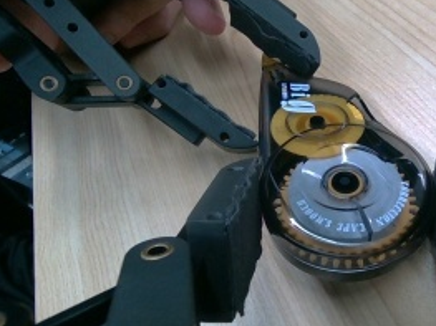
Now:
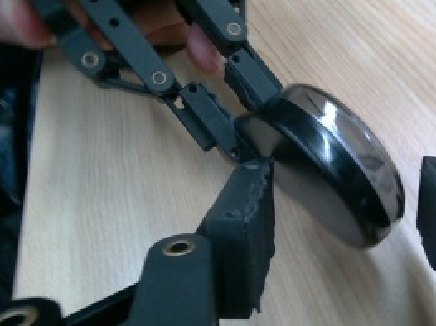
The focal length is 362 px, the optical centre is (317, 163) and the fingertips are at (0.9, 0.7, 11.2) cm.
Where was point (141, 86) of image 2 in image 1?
[112, 96]
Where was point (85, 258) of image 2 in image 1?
[94, 272]
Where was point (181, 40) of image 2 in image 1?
[161, 32]
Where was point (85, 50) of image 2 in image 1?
[43, 74]
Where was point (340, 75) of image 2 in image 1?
[323, 39]
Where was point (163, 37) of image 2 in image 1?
[141, 36]
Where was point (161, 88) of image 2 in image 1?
[129, 93]
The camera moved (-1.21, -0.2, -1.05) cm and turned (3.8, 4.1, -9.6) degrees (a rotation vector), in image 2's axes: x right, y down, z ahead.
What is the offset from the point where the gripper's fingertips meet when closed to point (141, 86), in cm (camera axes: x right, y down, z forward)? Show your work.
In image 1: (112, 96)
Lens distortion: small
Corrected for the turn = (112, 96) rotated by (-3.8, -4.1, 9.6) degrees = (92, 82)
Disparity in x = 92 - 141 = -49 px
Pixels from centre = 92 - 317 = -225 px
Depth = (focal length * move right - pixels from centre * move ahead) / disparity = (362 * (-1.21) - (-225) * (-1.05)) / (-49) = (-438.02 - 236.25) / (-49) = -674.27 / (-49) = 13.8 cm
Right of the camera = (x - centre x) * depth / focal length = (141 - 317) * 13.8 / 362 = -6.7 cm
Down from the camera = (y - centre y) * depth / focal length = (86 - 163) * 13.8 / 362 = -2.9 cm
Offset = (right, down, depth) - fingertips = (-6.7, -2.9, 13.8) - (0.9, 0.7, 11.2) = (-7.6, -3.6, 2.6) cm
Would the fingertips close on that exact spot? no
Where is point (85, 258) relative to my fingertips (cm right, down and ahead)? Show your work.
In image 1: (94, 272)
Lens distortion: small
Corrected for the turn = (94, 272) rotated by (-3.8, -4.1, 9.6) degrees = (33, 261)
Disparity in x = 33 - 85 = -52 px
Pixels from centre = 33 - 317 = -284 px
Depth = (focal length * move right - pixels from centre * move ahead) / disparity = (362 * (-1.21) - (-284) * (-1.05)) / (-52) = (-438.02 - 298.2) / (-52) = -736.22 / (-52) = 14.2 cm
Right of the camera = (x - centre x) * depth / focal length = (85 - 317) * 14.2 / 362 = -9.1 cm
Down from the camera = (y - centre y) * depth / focal length = (258 - 163) * 14.2 / 362 = 3.7 cm
Offset = (right, down, depth) - fingertips = (-9.1, 3.7, 14.2) - (0.9, 0.7, 11.2) = (-10.0, 3.0, 3.0) cm
Would the fingertips close on that exact spot? no
